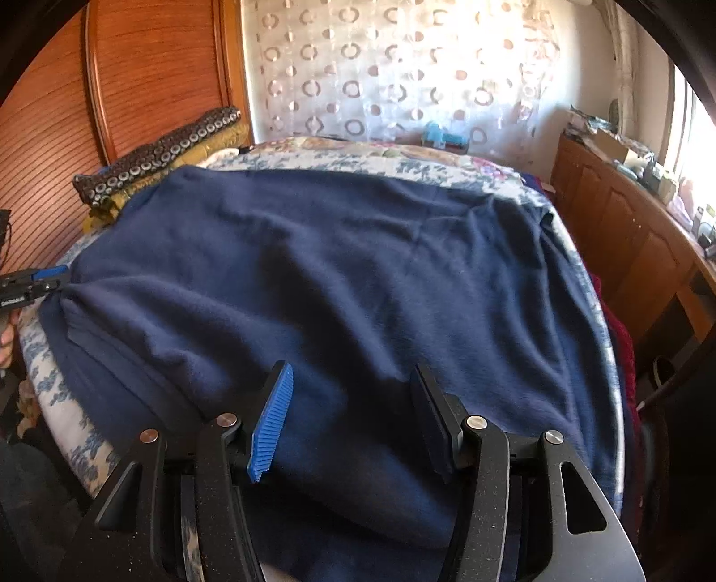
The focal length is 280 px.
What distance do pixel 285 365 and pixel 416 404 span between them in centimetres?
5.7

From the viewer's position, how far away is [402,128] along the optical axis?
1718 mm

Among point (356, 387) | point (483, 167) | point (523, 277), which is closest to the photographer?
point (356, 387)

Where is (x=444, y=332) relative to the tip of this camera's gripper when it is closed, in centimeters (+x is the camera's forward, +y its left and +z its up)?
(0.8, -4.8, 1.8)

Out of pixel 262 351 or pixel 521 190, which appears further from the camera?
pixel 521 190

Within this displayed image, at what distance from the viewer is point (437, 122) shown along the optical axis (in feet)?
5.276

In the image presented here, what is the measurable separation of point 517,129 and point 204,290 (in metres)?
2.129

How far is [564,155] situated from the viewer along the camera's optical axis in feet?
4.288

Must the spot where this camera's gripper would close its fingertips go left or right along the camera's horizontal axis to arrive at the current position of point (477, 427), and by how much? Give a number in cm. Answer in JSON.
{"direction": "right", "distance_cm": 3.7}

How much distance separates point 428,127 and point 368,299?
78.15 inches

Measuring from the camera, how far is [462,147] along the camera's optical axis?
5.028 ft

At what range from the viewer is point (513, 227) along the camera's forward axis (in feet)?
0.637

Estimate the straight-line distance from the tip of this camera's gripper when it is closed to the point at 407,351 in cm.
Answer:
2.8

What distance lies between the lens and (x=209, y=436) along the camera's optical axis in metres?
0.066

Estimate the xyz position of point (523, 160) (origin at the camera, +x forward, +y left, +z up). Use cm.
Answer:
(155.5, -127.4, 99.8)

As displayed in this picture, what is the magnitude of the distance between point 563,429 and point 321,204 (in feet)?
0.824

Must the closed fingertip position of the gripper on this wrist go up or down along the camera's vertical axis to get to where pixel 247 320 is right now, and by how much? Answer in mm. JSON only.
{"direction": "up", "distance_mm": 23}

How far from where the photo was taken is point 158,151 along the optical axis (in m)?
0.306

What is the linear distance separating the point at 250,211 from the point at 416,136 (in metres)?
1.930

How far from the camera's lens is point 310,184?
27.9cm

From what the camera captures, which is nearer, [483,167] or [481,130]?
[483,167]

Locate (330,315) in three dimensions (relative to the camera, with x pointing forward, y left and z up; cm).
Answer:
(14.7, 1.1, -1.0)

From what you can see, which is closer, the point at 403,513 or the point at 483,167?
the point at 403,513

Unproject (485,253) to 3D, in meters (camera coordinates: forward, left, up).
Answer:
(0.181, -0.098, 0.031)

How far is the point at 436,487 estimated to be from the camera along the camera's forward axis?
0.087 m

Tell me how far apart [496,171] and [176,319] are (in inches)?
53.26

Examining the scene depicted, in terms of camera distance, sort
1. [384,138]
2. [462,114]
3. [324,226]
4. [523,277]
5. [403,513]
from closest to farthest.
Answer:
[403,513] → [523,277] → [324,226] → [462,114] → [384,138]
